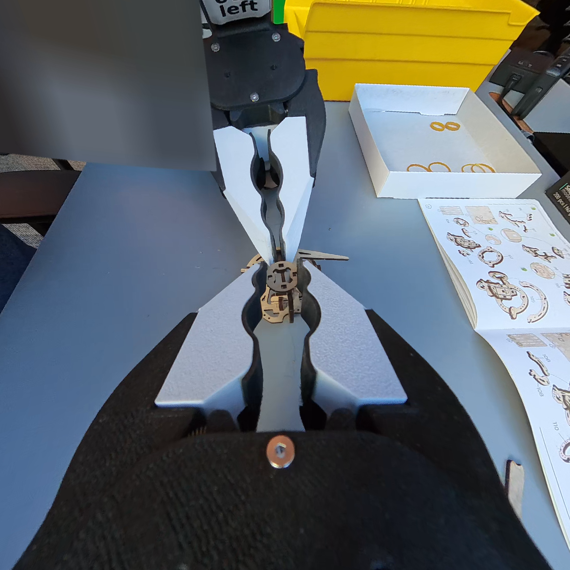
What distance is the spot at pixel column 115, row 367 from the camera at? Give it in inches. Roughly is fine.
7 inches.
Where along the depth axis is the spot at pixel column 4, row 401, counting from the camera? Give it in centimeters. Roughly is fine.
16 centimeters.
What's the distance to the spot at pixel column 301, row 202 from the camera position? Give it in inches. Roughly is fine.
6 inches.
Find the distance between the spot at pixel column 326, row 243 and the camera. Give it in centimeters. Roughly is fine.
24 centimeters.
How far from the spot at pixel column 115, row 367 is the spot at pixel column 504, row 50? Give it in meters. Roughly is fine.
0.58 meters.
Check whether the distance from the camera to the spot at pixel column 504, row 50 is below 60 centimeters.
Yes.
